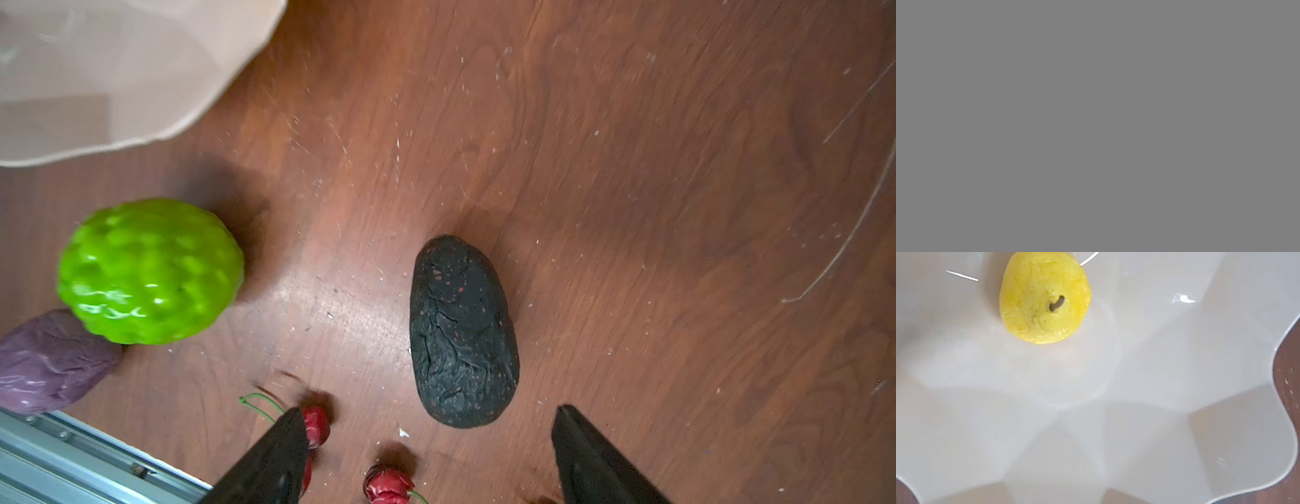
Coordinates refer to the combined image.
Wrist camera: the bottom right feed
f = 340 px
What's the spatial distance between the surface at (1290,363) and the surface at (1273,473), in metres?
The vector from the surface at (1290,363) to the surface at (1273,473) has a length of 0.109 metres.
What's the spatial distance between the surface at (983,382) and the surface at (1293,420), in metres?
The vector from the surface at (983,382) to the surface at (1293,420) has a length of 0.233 metres.
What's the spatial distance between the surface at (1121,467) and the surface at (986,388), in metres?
The vector from the surface at (1121,467) to the surface at (986,388) has a length of 0.100 metres.
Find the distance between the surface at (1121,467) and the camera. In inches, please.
The distance between the lens and the surface at (1121,467) is 9.0 inches.
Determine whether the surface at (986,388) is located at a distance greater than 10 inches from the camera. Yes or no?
No.
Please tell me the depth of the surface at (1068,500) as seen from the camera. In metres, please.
From where the picture was taken, the surface at (1068,500) is about 0.213 metres away.
